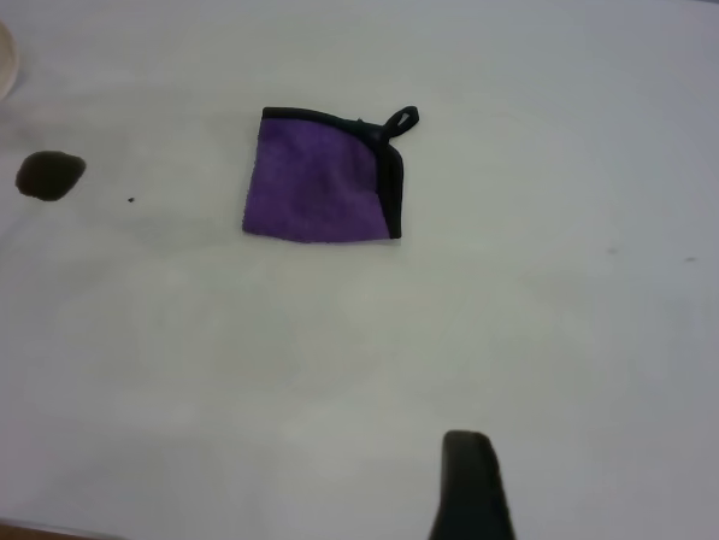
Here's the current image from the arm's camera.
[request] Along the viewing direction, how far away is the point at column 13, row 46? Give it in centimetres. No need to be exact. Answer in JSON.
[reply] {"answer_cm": 61}
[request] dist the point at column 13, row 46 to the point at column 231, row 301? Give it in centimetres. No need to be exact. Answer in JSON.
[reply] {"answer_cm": 30}
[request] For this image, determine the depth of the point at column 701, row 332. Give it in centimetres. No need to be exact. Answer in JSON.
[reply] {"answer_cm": 54}
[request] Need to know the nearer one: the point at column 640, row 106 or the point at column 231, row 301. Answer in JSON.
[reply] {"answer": "point at column 231, row 301"}
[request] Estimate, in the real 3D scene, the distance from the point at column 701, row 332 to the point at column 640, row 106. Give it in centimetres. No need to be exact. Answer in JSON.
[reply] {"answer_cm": 22}
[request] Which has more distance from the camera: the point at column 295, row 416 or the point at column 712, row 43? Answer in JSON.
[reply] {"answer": "point at column 712, row 43"}
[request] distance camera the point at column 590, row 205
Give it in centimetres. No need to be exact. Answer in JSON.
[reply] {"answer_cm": 59}
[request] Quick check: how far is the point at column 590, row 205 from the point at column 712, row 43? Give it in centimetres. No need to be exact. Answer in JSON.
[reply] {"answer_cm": 24}
